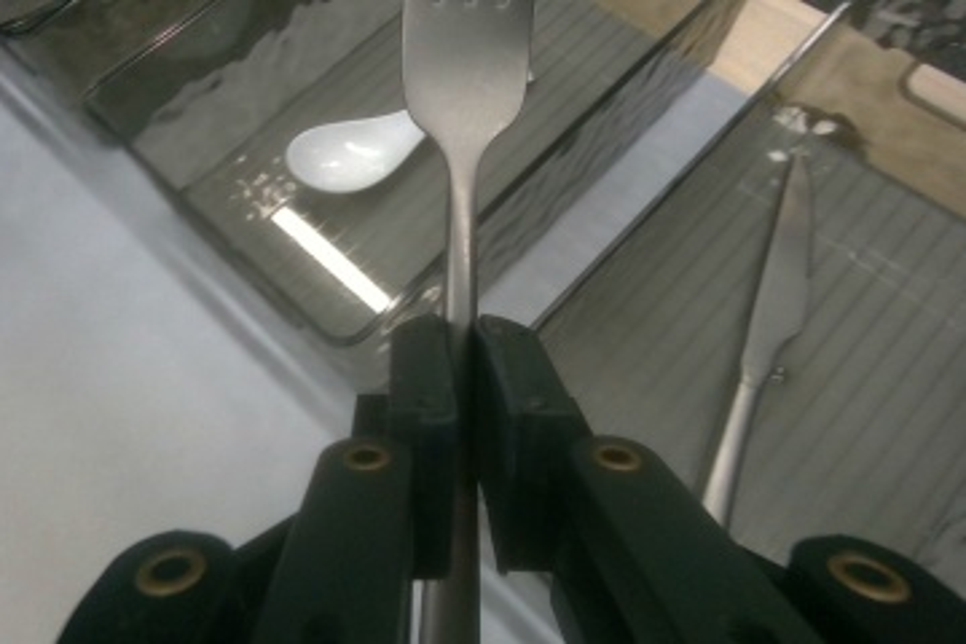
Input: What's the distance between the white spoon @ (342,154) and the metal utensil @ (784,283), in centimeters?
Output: The white spoon @ (342,154) and the metal utensil @ (784,283) sit about 20.7 cm from each other.
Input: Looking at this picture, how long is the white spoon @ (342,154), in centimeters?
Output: Physically, the white spoon @ (342,154) is about 6.2 cm in length.
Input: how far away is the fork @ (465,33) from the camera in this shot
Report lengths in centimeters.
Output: The camera is separated from the fork @ (465,33) by 9.5 cm.
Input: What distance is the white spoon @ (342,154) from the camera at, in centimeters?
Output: From the lens, the white spoon @ (342,154) is about 27.7 cm away.
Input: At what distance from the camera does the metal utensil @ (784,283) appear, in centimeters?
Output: From the viewpoint of this photo, the metal utensil @ (784,283) is 25.3 cm away.
